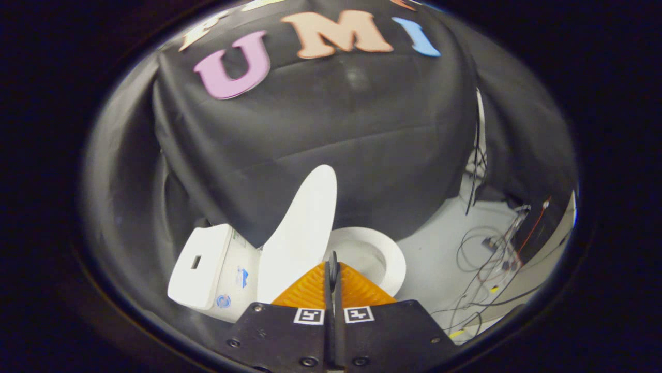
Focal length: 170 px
white ceramic toilet (x, y) = (377, 254)
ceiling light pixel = Not in view.
